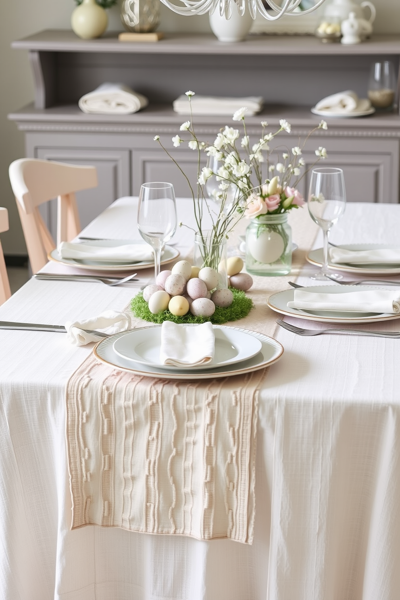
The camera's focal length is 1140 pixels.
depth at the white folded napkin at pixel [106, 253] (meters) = 2.34
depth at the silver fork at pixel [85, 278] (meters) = 2.24
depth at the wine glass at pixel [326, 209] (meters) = 2.17
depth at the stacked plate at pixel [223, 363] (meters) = 1.75
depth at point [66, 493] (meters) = 1.76
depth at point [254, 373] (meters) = 1.78
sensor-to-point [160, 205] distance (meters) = 2.03
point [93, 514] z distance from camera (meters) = 1.77
